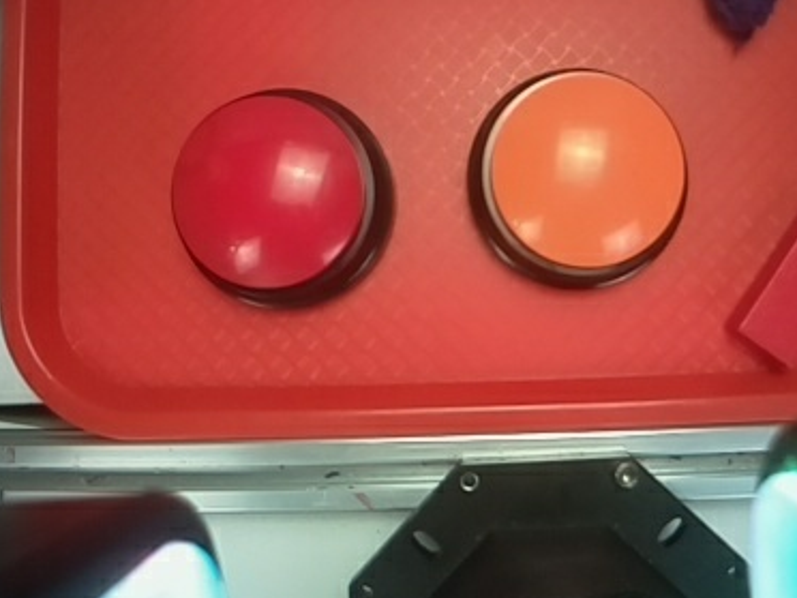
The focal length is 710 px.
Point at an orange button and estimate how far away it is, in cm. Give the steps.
Position in the image: (579, 172)
Edge pixels: (583, 71), (583, 283)
Span in pixels = 283 - 71 = 212 px
Physical span ~ 7.9 cm
Depth = focal length * physical span / span in pixels = 710 * 7.9 / 212 = 26.5 cm
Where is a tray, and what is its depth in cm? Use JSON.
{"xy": [425, 337], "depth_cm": 29.2}
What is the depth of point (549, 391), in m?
0.286
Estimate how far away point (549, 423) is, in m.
0.279
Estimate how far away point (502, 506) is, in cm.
27.1
